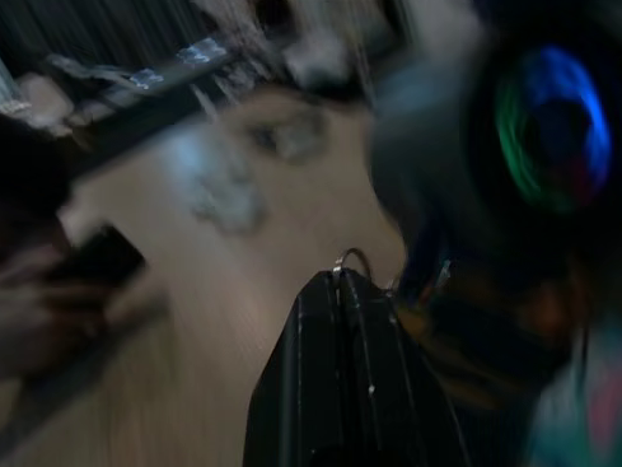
camera-to-point at x=107, y=285 distance (cm)	46.0
direct distance the point at x=110, y=344–the point at x=415, y=415 (cm)	44.9
range to the point at x=415, y=415 (cm)	6.9
depth to the point at x=110, y=344 (cm)	46.7
distance from camera to the point at x=445, y=442 (cm)	6.6
